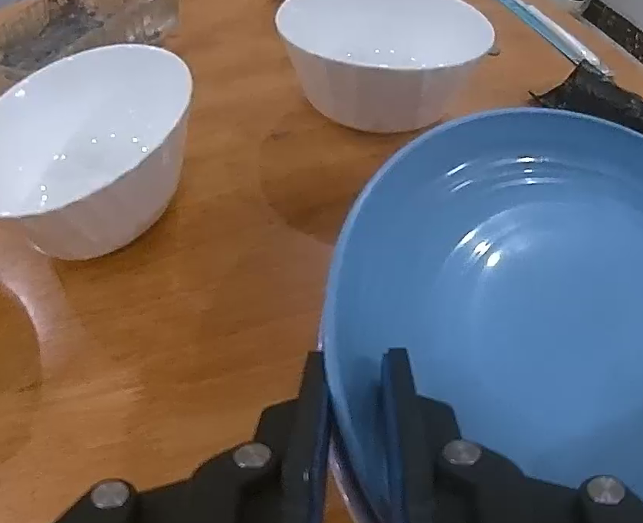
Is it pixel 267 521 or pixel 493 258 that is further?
pixel 493 258

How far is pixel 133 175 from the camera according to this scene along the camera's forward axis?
168 millimetres

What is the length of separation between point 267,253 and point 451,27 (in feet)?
0.570

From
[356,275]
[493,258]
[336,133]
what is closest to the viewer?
[356,275]

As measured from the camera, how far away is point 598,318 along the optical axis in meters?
0.157

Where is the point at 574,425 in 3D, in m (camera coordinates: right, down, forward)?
(0.087, 0.058, 0.139)

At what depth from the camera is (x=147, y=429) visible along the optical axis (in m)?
0.171

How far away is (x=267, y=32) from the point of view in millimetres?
352

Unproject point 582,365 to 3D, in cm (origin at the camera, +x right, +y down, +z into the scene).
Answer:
(9.4, 3.9, 15.0)

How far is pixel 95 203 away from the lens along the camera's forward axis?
16.3 centimetres

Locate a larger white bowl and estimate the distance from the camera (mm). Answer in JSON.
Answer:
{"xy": [382, 53], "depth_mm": 285}

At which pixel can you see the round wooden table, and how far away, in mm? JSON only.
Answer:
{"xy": [116, 374], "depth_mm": 185}

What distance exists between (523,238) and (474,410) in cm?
7.1

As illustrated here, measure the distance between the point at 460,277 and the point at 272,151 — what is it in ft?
0.477

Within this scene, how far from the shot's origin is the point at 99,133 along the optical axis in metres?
0.235

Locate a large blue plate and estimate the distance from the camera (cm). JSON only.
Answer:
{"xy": [575, 305], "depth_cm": 16.0}

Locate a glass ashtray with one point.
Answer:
(77,31)

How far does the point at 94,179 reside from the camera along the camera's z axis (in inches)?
9.21

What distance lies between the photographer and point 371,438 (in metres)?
0.111

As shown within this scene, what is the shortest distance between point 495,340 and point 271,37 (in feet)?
0.991

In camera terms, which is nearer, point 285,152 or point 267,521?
point 267,521
